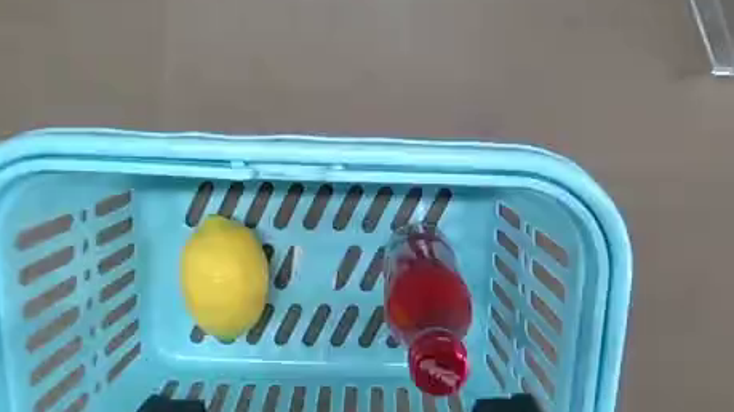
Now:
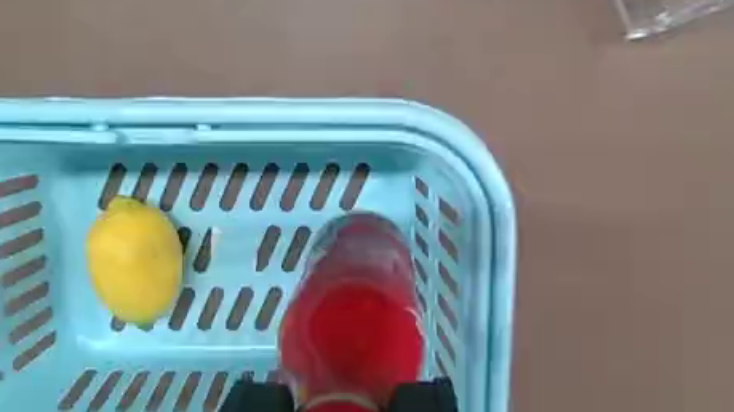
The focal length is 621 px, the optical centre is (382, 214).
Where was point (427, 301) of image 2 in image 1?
[513, 329]
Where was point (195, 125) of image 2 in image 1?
[328, 165]
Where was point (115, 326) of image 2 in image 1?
[195, 338]
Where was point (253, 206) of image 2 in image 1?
[336, 226]
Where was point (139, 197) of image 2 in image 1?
[225, 214]
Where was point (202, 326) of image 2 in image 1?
[278, 341]
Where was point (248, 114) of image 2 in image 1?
[385, 157]
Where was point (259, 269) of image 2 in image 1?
[338, 287]
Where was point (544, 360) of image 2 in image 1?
hidden
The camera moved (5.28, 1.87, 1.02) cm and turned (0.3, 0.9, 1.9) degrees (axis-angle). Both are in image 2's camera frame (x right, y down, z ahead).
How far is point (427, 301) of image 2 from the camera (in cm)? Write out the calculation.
In image 1: (513, 329)
Lens distortion: small
Without the rotation = (513, 329) rotated by (-0.3, -0.9, -1.9) degrees = (507, 328)
Disparity in x = 507 - 427 = 80 px
Pixels from centre = 507 - 382 = 125 px
Depth = (focal length · move right - pixels from centre · move ahead) / disparity = (621 · 5.28 - 125 · 1.02) / 80 = (3278.88 - 127.5) / 80 = 3151.38 / 80 = 39.4 cm
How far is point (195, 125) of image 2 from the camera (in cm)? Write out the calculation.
In image 1: (328, 165)
Lens distortion: small
Without the rotation = (328, 165) rotated by (-0.3, -0.9, -1.9) degrees = (317, 170)
Disparity in x = 317 - 195 = 122 px
Pixels from centre = 317 - 382 = -65 px
Depth = (focal length · move right - pixels from centre · move ahead) / disparity = (621 · 5.28 - (-65) · 1.02) / 122 = (3278.88 - (-66.3)) / 122 = 3345.18 / 122 = 27.4 cm
